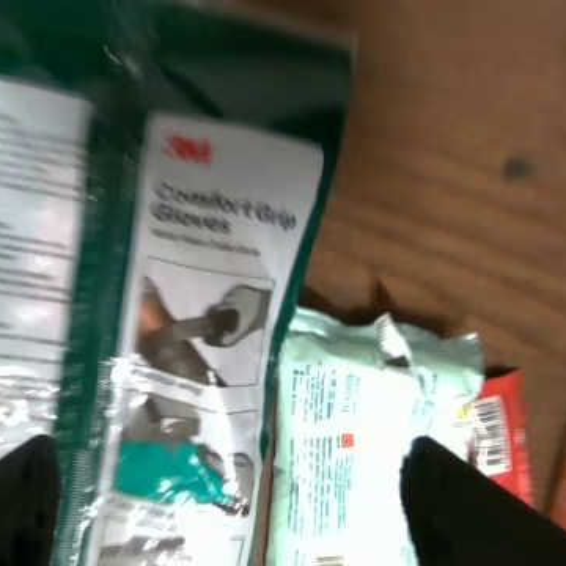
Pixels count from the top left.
<question>By how much, and which way, is the green packet at <137, 117> off to the side of the gripper, in millimetres?</question>
<answer>left by 28mm</answer>
<question>What side-to-side motion aligns the claw with the printed barcode at <491, 415>, in millimetres?</question>
<answer>right by 113mm</answer>
<question>Along the tool's pointing axis, how far past the tip is the printed barcode at <491, 415>, in millimetres?</question>
<answer>about 98mm</answer>
<question>camera image wise should i go up or down to be aiming at the green packet at <137, 117></question>
<answer>up</answer>
<question>how far do I still have to push forward to be even with the green packet at <137, 117>
Use millimetres.</question>
<answer>about 102mm</answer>
